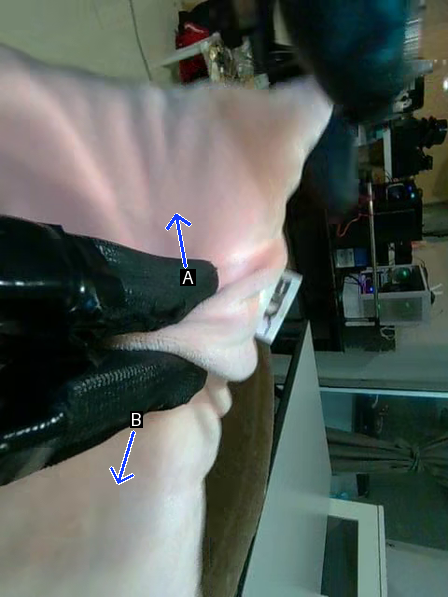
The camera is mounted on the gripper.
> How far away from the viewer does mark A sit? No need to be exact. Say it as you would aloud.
one hundred fourteen millimetres
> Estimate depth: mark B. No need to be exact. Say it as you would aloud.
one hundred one millimetres
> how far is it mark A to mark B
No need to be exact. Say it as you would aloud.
seventy-seven millimetres
